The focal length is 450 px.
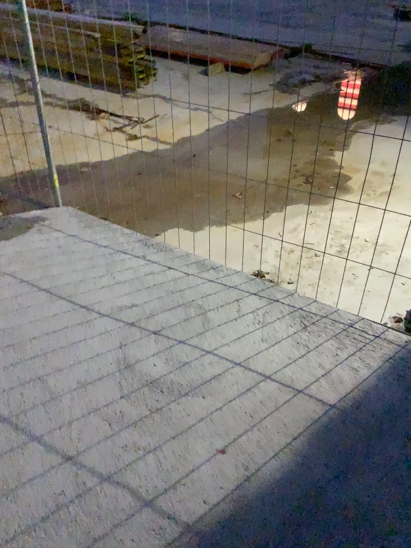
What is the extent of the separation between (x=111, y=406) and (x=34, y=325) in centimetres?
65

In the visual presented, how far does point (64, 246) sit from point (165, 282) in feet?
2.43

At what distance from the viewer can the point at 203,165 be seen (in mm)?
4195

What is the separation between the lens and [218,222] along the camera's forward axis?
3314 millimetres

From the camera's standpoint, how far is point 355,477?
143 cm

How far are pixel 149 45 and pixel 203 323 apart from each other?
1286 millimetres

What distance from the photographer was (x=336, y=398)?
1.68 metres

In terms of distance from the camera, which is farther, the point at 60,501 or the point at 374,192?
the point at 374,192

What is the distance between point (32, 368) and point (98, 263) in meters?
0.78

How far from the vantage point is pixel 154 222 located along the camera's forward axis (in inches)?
132

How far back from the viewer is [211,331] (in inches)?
78.9

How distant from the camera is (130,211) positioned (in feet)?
11.4

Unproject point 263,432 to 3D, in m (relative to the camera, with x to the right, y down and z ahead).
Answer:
(0.20, 0.57, 1.57)

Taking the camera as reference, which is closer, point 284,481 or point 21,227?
point 284,481

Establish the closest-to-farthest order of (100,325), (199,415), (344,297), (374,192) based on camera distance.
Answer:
(199,415)
(100,325)
(344,297)
(374,192)

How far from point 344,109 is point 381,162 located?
8.63 ft

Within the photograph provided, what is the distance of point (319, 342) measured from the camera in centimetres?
192

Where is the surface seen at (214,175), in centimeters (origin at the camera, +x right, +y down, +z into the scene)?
(8, -82, 401)

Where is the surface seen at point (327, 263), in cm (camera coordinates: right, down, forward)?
(75, -3, 278)

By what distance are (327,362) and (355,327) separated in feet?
0.82

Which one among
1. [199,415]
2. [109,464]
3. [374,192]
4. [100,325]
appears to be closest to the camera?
[109,464]

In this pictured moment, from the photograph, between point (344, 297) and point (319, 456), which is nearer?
point (319, 456)

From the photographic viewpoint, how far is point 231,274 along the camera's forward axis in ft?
7.70
